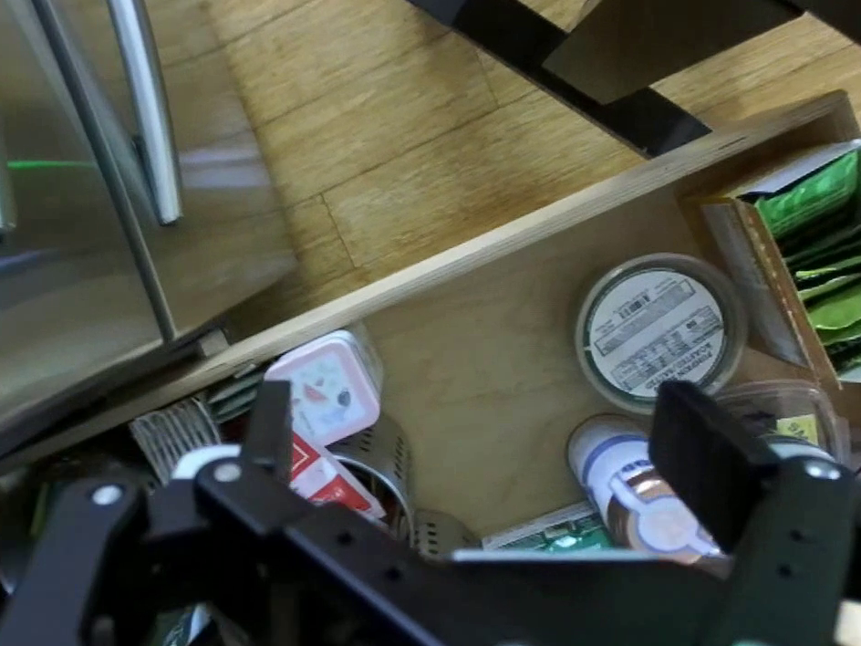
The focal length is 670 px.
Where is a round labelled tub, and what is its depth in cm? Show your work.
Position in the image: (657, 334)
Endpoints: (577, 357), (738, 302)
Apparent size = sqrt((738 - 577)**2 + (357 - 302)**2) = 170 px
Actual size ~ 11.7 cm
Distance from the camera = focal length * actual size / apparent size = 670 * 11.7 / 170 = 46.1 cm
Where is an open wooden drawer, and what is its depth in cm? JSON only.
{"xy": [483, 250], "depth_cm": 47.0}
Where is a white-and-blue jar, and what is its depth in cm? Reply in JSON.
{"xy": [643, 488], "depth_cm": 43.8}
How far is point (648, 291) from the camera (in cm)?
48.4
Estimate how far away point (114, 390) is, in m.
0.562
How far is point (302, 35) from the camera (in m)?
1.039
